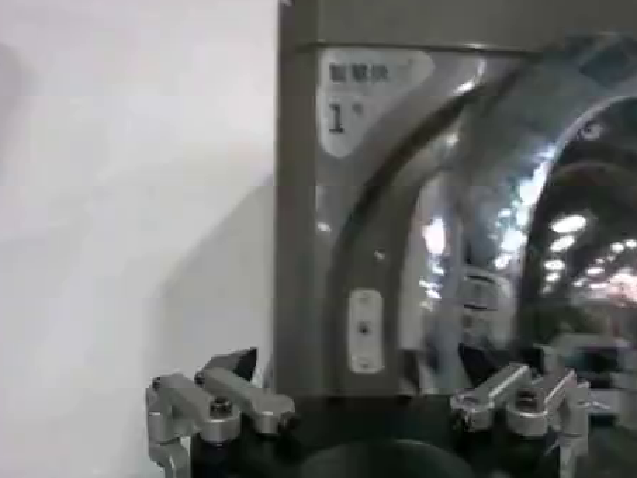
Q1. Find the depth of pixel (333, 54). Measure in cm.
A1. 52.2

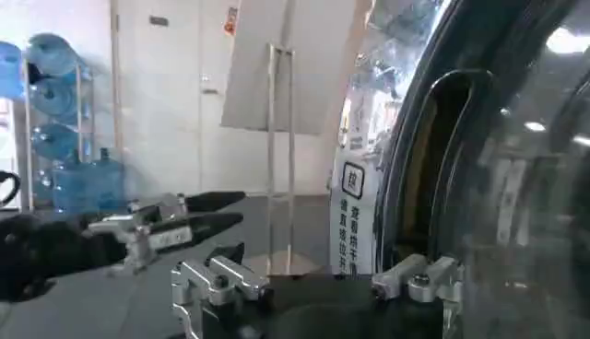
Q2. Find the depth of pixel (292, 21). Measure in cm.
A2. 172.0

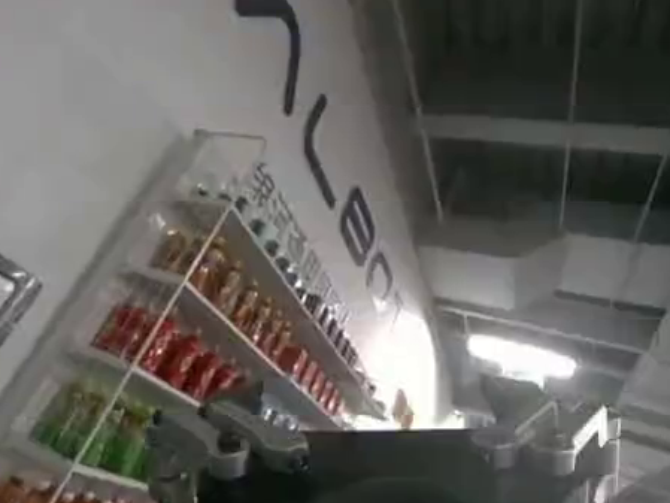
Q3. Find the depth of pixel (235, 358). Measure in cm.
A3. 228.4

